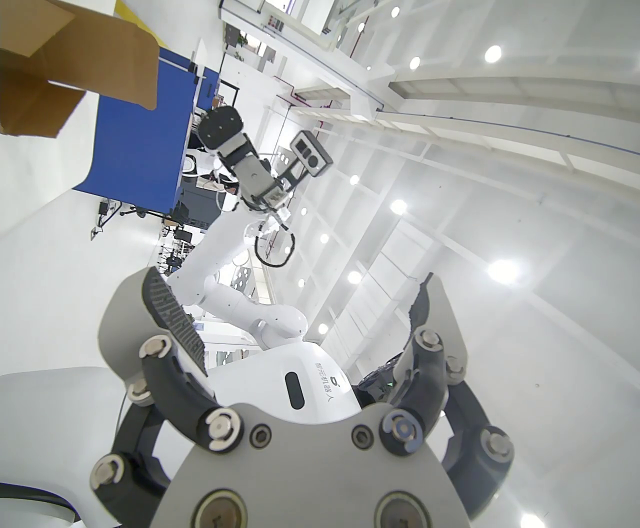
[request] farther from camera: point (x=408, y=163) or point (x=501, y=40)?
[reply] point (x=408, y=163)
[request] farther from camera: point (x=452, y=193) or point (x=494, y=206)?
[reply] point (x=452, y=193)
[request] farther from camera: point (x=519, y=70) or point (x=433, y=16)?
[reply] point (x=433, y=16)
